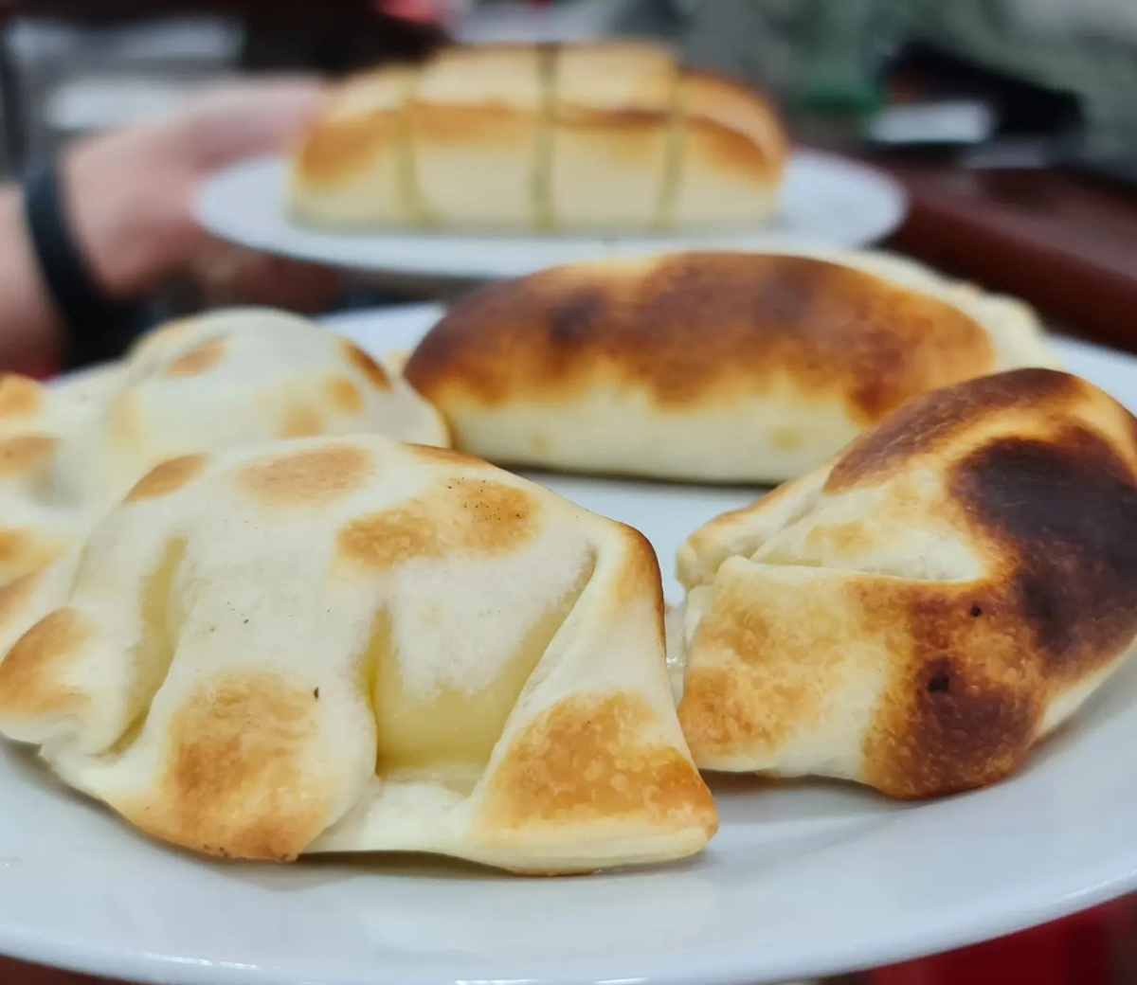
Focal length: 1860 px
* **the white ceramic plate located at (800, 218) z distance from camera:** 0.595 m
* **the surface at (589, 810) distance from lens:** 0.329 m
* **depth reading for the black wristband located at (70, 275):** 0.611 m
* **real distance the surface at (49, 761) to the black wristband located at (70, 275):** 0.301 m
